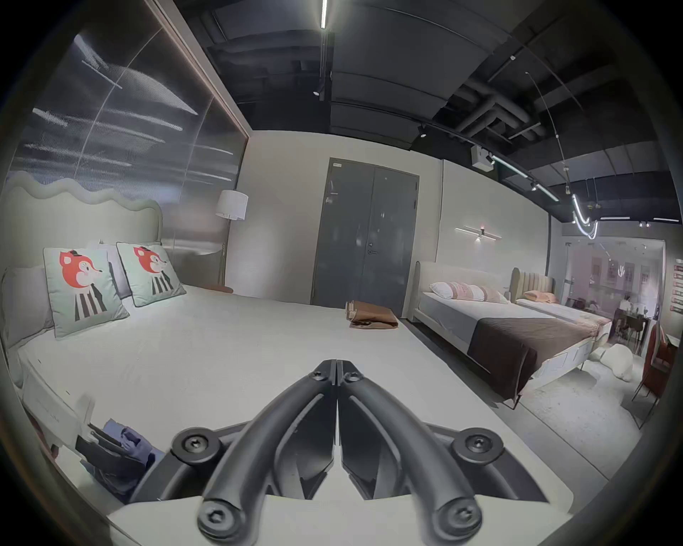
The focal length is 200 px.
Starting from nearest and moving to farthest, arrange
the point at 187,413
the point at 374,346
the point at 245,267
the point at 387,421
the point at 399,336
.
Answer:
1. the point at 387,421
2. the point at 187,413
3. the point at 374,346
4. the point at 399,336
5. the point at 245,267

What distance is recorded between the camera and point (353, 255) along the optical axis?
2.964 meters

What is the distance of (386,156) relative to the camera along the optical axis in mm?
2827

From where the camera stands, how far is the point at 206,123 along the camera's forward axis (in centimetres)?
150.9

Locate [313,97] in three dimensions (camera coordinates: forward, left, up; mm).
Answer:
(2592, 485, 3029)

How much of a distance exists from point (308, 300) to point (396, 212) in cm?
188.2

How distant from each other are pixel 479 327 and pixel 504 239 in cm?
283.8

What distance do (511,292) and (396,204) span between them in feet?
9.884

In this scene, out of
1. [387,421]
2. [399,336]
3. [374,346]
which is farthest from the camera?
[399,336]

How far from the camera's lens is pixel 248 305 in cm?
114.2

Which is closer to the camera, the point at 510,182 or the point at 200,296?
the point at 200,296

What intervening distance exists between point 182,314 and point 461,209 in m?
3.845

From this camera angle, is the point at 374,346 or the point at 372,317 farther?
the point at 372,317

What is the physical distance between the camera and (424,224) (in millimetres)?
2993

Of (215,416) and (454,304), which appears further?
(454,304)

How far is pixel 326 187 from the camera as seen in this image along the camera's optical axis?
282.2 cm

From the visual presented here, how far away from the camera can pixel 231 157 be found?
7.605 feet

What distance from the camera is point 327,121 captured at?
2.684 meters

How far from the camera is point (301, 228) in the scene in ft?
9.344

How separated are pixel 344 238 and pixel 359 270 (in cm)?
52.0

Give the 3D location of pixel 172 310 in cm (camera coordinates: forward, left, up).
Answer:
(78.2, 85.6, -18.4)

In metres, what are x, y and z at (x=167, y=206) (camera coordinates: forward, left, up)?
(1.351, 1.607, 0.625)

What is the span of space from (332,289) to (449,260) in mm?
1998
